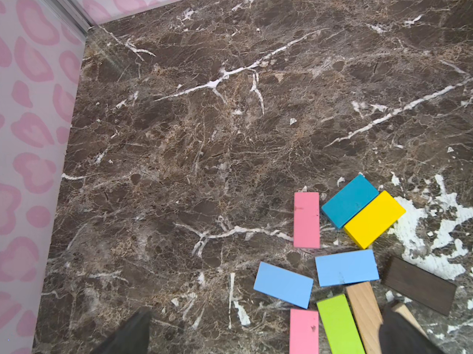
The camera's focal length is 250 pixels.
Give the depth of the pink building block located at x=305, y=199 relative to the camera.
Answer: 11.3 inches
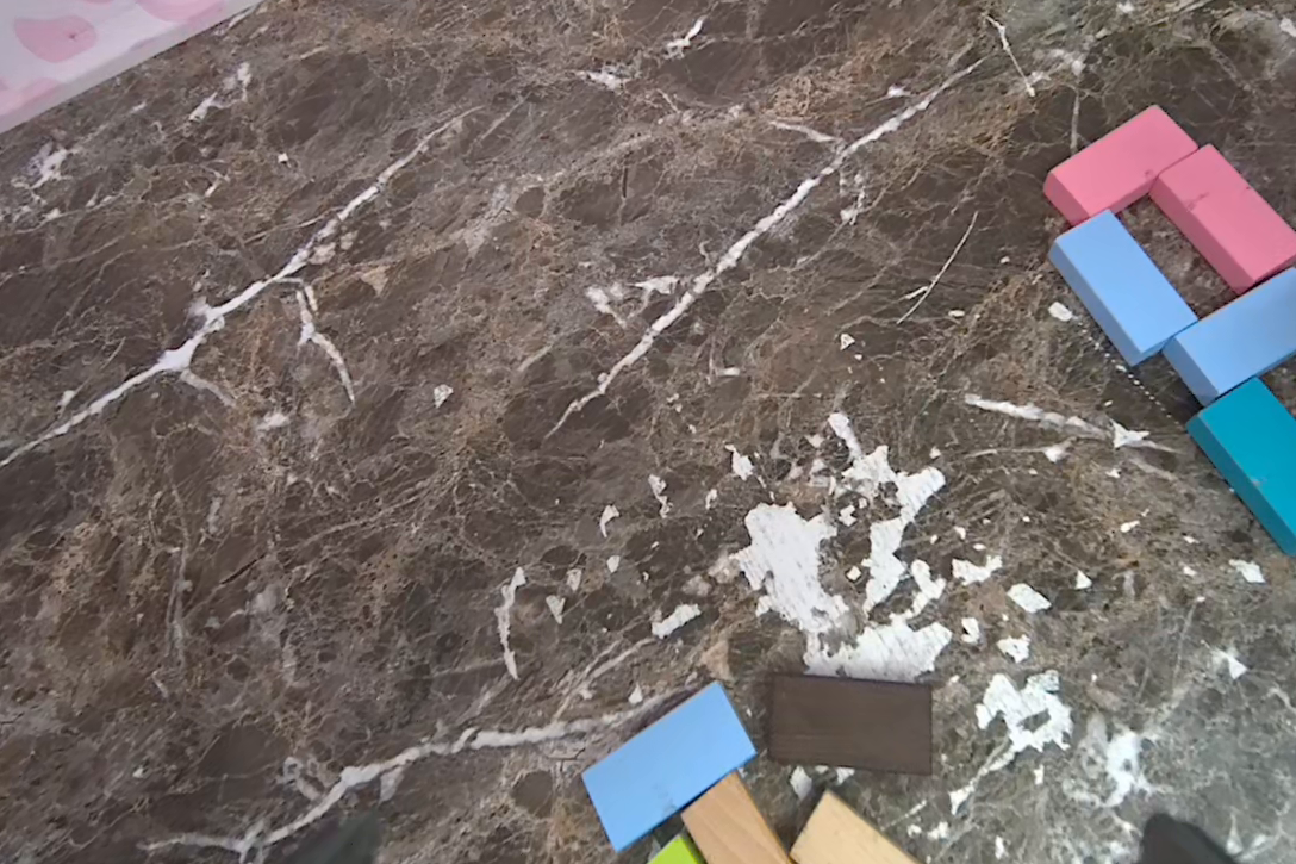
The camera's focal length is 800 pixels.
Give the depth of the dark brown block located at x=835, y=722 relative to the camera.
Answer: 11.6 inches
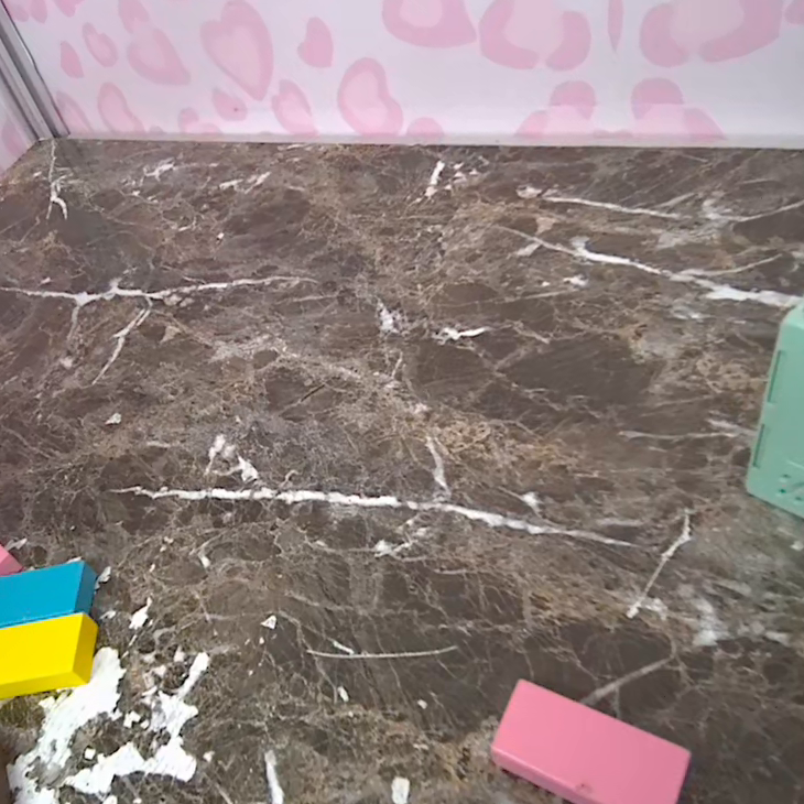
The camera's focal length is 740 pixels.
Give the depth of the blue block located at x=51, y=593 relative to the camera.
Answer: 15.1 inches
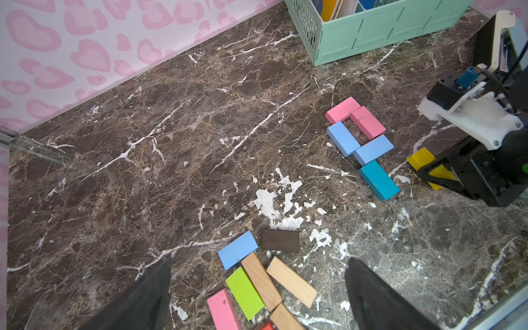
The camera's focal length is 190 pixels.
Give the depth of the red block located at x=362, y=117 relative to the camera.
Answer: 13.9 inches
